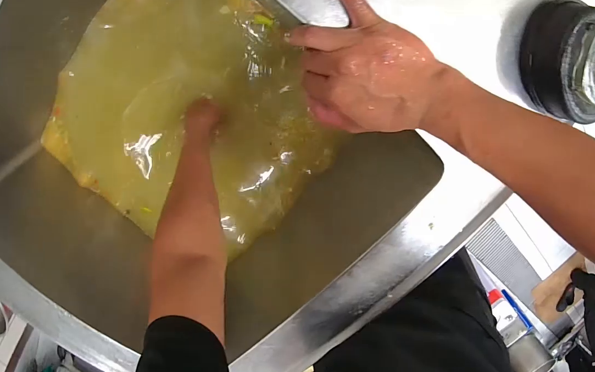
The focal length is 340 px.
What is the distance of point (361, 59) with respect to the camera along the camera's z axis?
0.815ft

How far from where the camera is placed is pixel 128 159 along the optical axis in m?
0.588

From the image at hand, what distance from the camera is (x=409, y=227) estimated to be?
36.1 centimetres

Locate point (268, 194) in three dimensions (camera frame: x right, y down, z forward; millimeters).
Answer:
(-54, 16, 621)

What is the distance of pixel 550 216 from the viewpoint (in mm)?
183

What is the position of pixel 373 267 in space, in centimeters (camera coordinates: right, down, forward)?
(8.8, 9.7, 38.3)

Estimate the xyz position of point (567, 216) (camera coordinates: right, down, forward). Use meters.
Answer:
(0.175, 0.023, 0.168)

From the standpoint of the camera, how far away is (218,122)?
56.0cm

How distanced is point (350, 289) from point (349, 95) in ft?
0.800

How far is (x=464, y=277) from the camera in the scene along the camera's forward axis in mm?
534

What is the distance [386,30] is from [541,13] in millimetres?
183

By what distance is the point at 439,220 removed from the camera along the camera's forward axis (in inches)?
14.13

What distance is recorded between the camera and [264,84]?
547 mm

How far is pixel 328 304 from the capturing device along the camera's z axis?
40.6 centimetres

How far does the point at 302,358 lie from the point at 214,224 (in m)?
0.241
